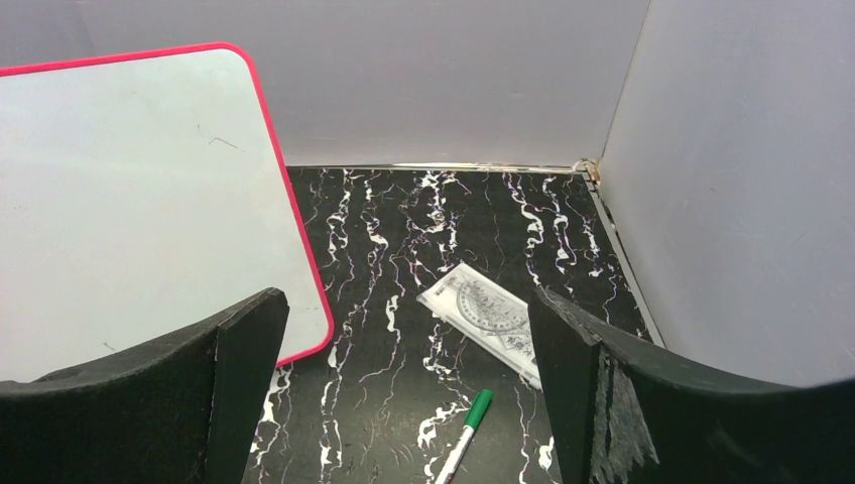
| required lateral move for the whiteboard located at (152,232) | Left. |
| gap fingertips the marker | 29.8 cm. |
